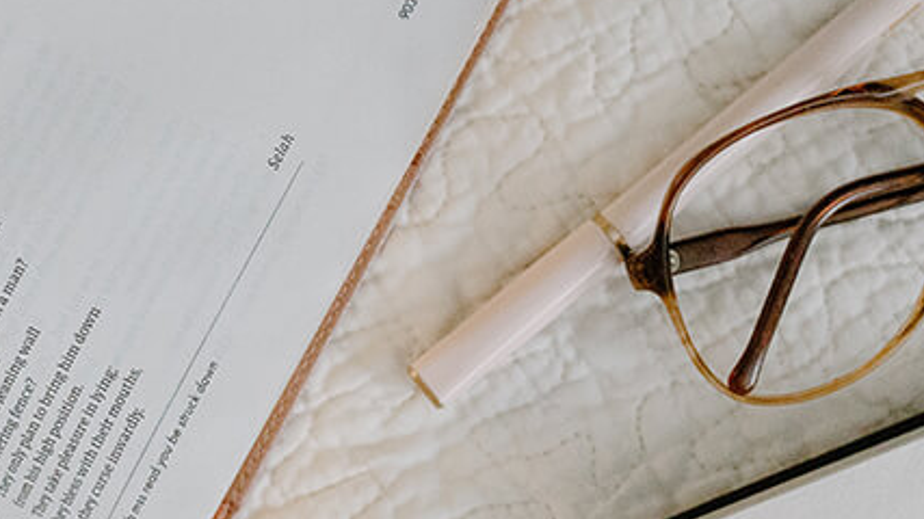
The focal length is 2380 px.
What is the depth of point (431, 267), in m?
0.494
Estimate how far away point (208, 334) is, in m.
0.470
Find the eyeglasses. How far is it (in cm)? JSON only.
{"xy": [896, 180], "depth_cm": 48.2}
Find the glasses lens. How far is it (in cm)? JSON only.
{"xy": [806, 247], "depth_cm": 48.0}
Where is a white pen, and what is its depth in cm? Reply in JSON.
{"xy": [648, 191], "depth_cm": 48.3}
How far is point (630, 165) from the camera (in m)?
0.493
